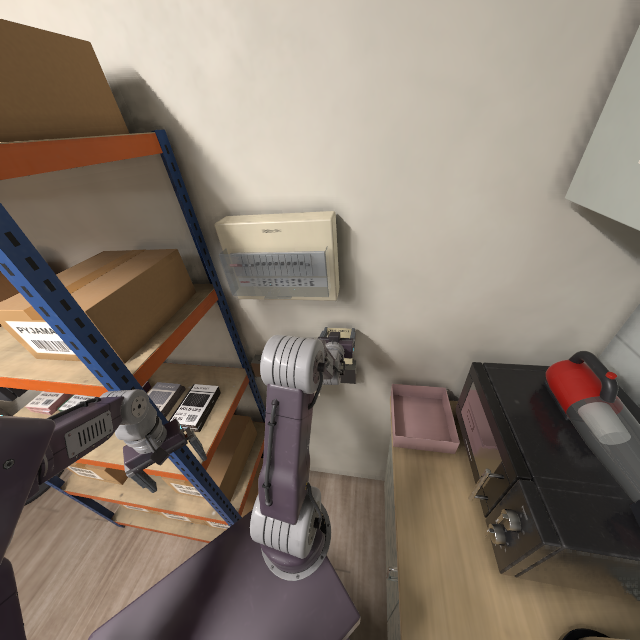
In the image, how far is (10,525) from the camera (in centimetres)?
10.9

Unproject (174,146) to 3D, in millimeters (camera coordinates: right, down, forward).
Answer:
(-370, -442, 668)

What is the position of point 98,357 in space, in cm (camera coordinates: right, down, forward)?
(-42.4, 7.2, 50.3)

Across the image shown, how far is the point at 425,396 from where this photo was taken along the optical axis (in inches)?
41.25

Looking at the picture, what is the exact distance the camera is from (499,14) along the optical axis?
1.490 feet

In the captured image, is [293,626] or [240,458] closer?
[293,626]

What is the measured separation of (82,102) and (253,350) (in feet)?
2.681

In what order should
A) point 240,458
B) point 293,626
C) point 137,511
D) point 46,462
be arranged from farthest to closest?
point 137,511 → point 240,458 → point 293,626 → point 46,462

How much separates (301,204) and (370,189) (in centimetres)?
18.3

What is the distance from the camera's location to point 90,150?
0.479 meters

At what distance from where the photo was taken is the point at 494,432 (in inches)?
26.64

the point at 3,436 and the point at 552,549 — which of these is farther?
the point at 552,549

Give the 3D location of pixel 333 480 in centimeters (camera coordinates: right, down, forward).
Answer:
(8.4, 99.8, 163.2)

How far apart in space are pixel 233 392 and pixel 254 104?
92.5cm

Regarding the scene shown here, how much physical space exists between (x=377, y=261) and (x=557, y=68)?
0.485 m

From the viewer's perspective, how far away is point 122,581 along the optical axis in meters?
1.342

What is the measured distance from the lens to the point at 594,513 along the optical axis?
1.660ft

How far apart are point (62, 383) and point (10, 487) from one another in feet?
2.135

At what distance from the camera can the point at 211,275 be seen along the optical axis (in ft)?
2.786

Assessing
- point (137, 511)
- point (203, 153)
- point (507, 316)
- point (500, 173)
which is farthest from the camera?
point (137, 511)

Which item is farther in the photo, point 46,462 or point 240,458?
point 240,458

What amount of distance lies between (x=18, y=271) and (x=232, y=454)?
99.1 centimetres

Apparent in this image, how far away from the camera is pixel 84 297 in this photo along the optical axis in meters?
0.569
